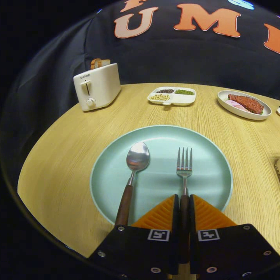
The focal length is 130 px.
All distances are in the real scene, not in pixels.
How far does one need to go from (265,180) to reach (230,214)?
10.0 centimetres

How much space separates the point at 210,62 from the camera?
0.483 metres

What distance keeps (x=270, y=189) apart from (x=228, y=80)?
0.677 meters

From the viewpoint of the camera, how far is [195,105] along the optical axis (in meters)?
0.354

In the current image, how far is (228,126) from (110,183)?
291 mm

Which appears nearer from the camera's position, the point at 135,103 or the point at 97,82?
the point at 97,82

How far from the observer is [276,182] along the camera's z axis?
0.110 metres

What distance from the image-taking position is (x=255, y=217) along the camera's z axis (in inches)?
3.47

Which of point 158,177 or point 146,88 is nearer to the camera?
point 158,177

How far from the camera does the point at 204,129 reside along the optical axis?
25.7 cm

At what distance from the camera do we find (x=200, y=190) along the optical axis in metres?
0.146

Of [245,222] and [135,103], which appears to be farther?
[135,103]

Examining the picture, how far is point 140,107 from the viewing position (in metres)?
0.384

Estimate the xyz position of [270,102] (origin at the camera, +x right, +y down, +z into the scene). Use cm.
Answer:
(56.8, -22.1, 33.0)

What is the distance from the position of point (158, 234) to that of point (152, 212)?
39 mm

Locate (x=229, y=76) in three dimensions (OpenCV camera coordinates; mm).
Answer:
(440, -416, 486)

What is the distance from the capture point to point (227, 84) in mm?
521
